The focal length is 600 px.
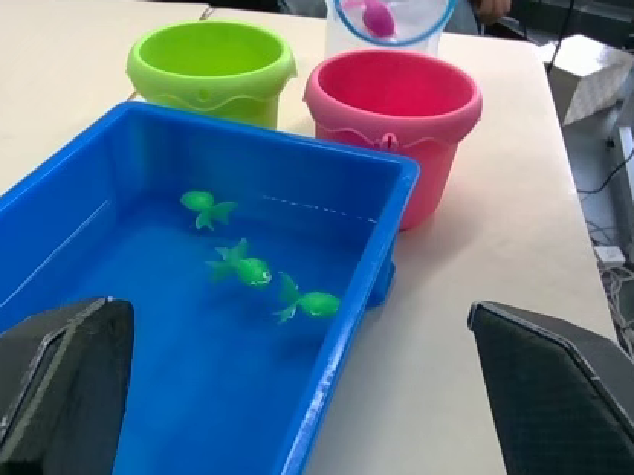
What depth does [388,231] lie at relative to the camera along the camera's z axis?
0.263 m

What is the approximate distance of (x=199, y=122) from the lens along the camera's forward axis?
0.341 metres

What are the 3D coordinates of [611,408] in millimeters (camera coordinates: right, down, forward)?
(31, 18, 64)

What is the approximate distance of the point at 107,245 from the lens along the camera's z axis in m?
0.341

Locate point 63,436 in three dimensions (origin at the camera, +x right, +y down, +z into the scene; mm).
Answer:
(-27, 21, 60)

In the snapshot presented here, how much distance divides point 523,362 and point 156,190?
32.0 centimetres

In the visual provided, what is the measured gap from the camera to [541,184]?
455mm

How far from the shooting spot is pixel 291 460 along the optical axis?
0.173 metres

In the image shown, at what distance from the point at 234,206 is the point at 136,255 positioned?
6.5 centimetres

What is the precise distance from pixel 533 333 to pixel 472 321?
0.020 meters

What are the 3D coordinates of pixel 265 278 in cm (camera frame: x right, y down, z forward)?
(-2.8, 2.2, 31.8)

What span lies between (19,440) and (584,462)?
6.0cm

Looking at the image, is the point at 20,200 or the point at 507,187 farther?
the point at 507,187

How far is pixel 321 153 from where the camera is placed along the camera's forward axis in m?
0.324

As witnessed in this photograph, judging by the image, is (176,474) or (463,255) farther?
(463,255)

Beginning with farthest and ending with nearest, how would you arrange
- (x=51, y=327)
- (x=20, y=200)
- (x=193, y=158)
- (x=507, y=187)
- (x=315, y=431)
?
(x=507, y=187) > (x=193, y=158) > (x=20, y=200) > (x=315, y=431) > (x=51, y=327)

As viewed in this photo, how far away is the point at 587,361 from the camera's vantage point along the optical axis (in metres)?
0.071

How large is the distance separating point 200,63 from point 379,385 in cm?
26.4

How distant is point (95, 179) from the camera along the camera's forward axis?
328 mm

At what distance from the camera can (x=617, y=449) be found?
0.203ft

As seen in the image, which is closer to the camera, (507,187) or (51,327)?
(51,327)

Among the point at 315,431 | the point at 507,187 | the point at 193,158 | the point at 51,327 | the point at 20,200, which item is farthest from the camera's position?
the point at 507,187

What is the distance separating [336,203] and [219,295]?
8.2 cm
